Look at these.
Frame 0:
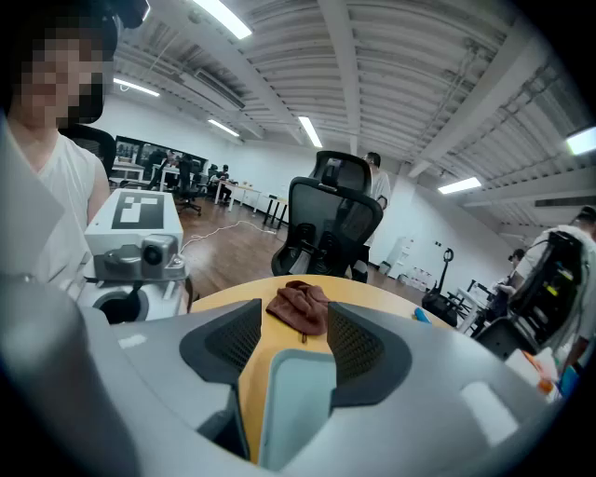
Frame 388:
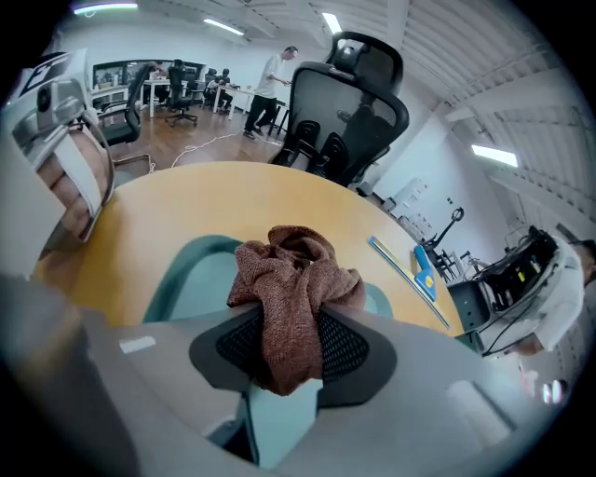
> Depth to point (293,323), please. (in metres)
0.08 m.
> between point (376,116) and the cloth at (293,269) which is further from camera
Point (376,116).
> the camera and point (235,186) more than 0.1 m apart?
Yes.
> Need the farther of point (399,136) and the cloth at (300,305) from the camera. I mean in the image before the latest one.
Point (399,136).
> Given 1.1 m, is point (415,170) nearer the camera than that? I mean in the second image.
No.
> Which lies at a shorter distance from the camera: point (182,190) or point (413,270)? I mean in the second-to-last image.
Point (182,190).
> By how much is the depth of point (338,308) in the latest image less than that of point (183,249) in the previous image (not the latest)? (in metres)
1.42 m.
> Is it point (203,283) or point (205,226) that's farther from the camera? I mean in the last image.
Point (205,226).
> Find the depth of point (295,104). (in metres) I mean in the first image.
2.33 m.
